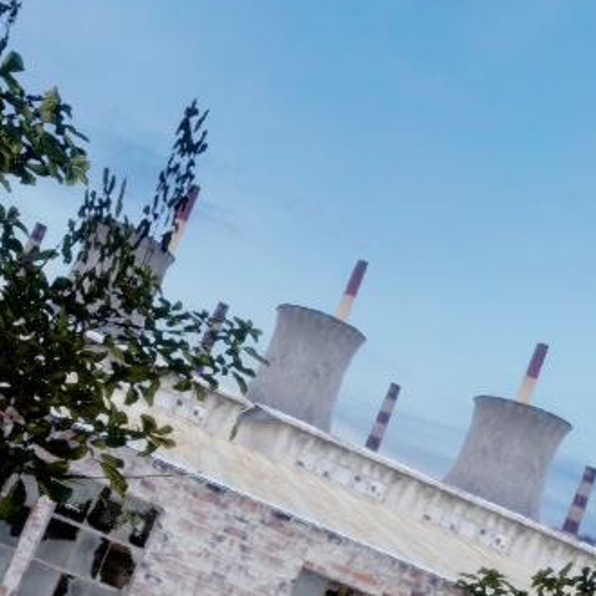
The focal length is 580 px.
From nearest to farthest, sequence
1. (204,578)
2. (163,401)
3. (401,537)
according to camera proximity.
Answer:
(204,578)
(401,537)
(163,401)

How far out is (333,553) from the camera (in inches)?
376

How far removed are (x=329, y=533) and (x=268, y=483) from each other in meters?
2.03

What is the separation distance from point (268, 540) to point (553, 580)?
424 cm

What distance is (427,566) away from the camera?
10.0 meters

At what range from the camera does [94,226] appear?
3686mm

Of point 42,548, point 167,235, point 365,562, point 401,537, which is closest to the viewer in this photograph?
point 167,235

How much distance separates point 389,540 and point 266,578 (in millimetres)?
2789

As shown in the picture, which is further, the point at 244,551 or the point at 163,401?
the point at 163,401

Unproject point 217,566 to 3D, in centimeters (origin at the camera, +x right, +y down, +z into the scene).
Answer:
(-134, 452, 904)

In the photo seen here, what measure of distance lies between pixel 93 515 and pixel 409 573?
12442 millimetres

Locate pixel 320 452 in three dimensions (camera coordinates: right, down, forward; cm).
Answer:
(116, 889, 3222)

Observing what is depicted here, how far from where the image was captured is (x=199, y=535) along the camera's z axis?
9.06 m

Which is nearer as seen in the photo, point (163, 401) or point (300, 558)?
point (300, 558)

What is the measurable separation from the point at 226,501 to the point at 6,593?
389 centimetres

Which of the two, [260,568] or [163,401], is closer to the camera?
[260,568]

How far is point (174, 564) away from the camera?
29.1 feet

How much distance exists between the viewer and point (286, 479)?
12775mm

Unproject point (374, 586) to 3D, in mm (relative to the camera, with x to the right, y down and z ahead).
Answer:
(1303, 4994, 9611)

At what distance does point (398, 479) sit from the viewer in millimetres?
33007

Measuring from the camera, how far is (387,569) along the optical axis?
31.9 ft

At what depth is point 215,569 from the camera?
902 centimetres

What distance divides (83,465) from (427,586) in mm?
6263
